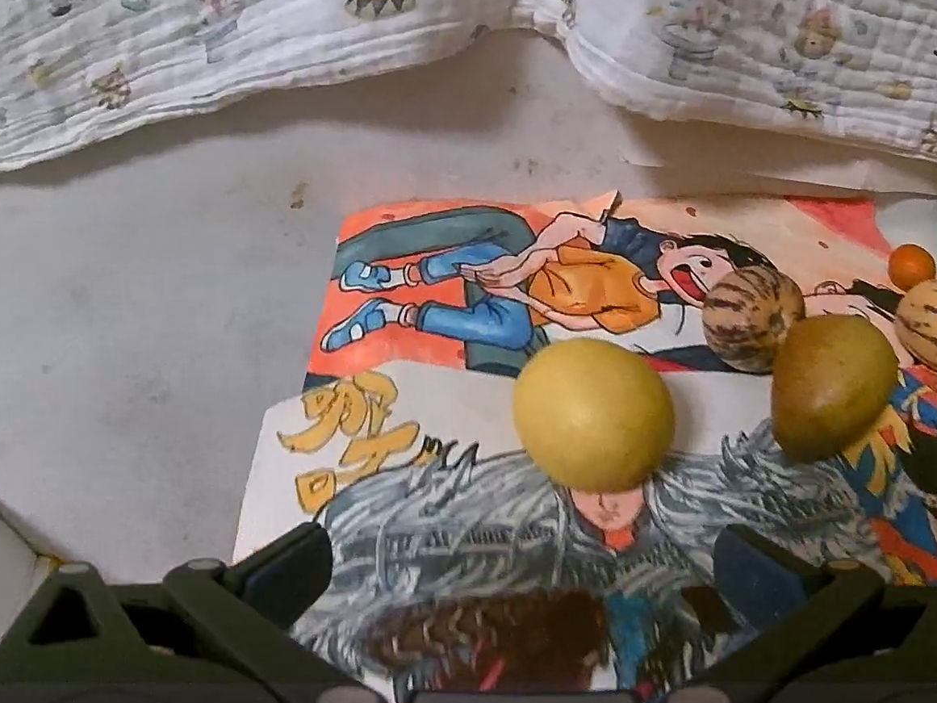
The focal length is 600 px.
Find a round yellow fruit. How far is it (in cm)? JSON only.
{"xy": [592, 416], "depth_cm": 20.7}
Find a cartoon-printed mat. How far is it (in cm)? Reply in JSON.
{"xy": [436, 307], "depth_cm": 30.3}
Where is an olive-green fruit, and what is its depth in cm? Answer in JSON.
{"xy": [831, 386], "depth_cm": 21.9}
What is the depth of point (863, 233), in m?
0.376
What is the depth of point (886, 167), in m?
0.349
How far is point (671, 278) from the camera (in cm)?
33.5
